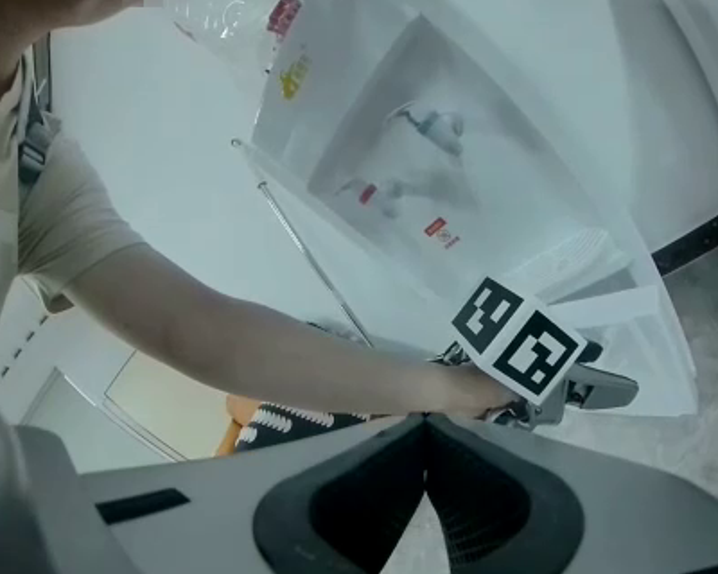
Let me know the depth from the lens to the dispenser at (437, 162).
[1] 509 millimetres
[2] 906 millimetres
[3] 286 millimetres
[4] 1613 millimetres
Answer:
3
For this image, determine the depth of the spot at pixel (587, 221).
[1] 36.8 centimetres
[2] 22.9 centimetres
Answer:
2
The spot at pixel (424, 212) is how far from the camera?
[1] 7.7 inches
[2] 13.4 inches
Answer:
2
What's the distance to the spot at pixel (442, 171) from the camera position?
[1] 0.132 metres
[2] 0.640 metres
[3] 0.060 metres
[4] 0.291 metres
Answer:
4
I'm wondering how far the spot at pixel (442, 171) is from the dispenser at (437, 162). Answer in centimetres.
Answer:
1.3 centimetres
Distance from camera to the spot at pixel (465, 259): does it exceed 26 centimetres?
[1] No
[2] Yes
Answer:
2
